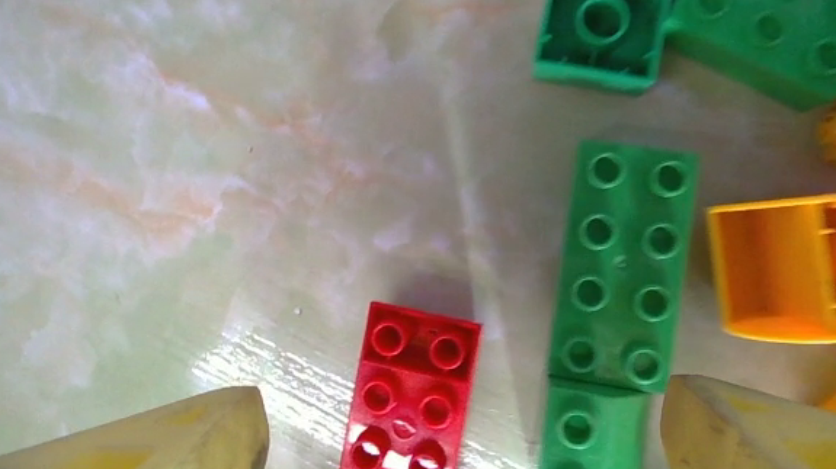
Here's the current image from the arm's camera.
After the gripper moves 100 mm in its pointing direction, are the fingertips short of the point level with the red lego at pixel (415, 373)? Answer in JSON.
=> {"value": false}
Vertically in the frame, which direction is the green brick at pixel (628, 230) from the red lego at pixel (415, 373): down or up? Answer in JSON.
=> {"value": "up"}
Keeping the red lego at pixel (415, 373) where it is, which way must the green brick at pixel (628, 230) be moved to reach it, right or left? Answer in JSON.
=> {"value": "left"}
